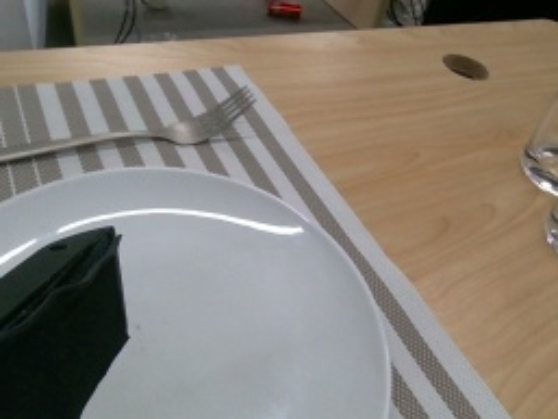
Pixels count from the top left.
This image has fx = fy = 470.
**how much further back is point (148, 83) compared to the white plate seen at (179, 305)**
roughly 13.1 centimetres

**distance from camera to point (90, 109)?**
roughly 32.0 centimetres

**What is the distance between the camera and point (129, 300)?**
roughly 21.9 centimetres

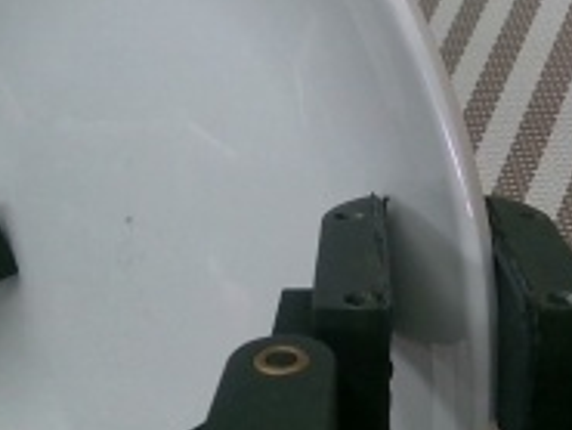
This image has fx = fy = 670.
**how much further back is point (23, 78) compared to point (542, 242)**
roughly 11.8 centimetres

**distance from camera to the plate seen at (153, 75)?**
roughly 16.7 centimetres

**What is the distance between the camera and point (78, 85)?**
roughly 18.7 centimetres

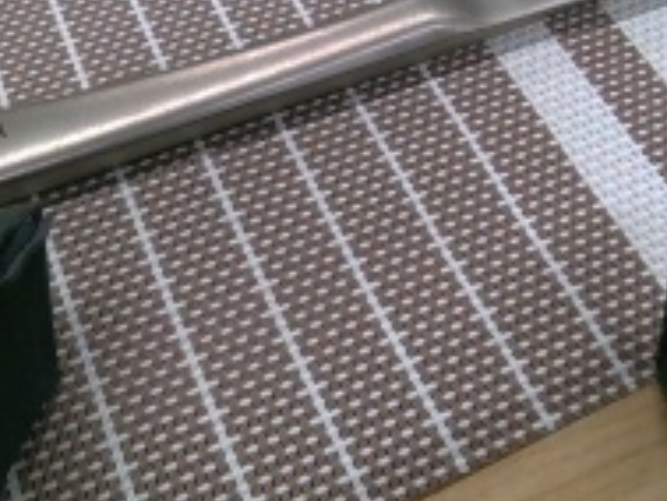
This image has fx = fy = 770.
**distance from camera to point (171, 305)?**
roughly 10.5 centimetres

**What is the distance between the camera and the steel knife seen at (248, 82)?**
roughly 11.6 centimetres

